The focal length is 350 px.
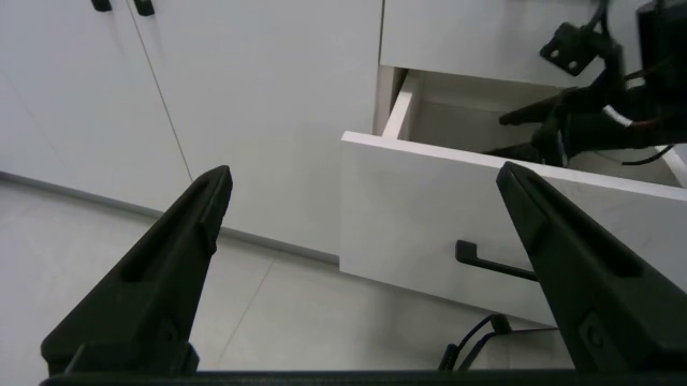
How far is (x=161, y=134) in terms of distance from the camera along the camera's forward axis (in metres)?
0.669

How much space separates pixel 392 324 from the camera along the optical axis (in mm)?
746

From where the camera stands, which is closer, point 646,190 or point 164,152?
point 646,190

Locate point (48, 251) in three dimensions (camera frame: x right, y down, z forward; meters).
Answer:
(-0.740, 0.128, 0.872)

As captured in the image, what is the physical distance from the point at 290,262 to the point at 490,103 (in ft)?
1.838

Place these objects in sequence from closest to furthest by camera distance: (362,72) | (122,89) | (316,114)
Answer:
(362,72) → (316,114) → (122,89)

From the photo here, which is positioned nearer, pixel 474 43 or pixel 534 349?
pixel 474 43

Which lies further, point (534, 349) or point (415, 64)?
point (534, 349)

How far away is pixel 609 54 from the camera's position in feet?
1.067

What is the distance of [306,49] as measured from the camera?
0.488 meters

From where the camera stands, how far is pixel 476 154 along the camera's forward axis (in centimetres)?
32.4

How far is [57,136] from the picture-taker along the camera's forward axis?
2.501 ft

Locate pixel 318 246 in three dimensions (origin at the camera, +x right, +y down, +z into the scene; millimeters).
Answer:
(-53, 98, 743)

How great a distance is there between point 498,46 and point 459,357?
56.9cm

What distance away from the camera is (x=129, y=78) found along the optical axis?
1.989 feet

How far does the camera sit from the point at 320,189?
25.33 inches

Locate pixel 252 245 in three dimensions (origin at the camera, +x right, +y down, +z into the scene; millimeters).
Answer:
(-227, 113, 875)

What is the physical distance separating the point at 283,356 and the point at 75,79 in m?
0.665

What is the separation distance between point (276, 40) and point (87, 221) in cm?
79.1

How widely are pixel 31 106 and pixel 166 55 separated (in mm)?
410

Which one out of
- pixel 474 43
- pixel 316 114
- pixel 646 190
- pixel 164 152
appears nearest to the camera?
pixel 646 190

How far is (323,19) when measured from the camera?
45.6cm

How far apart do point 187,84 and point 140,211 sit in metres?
0.513
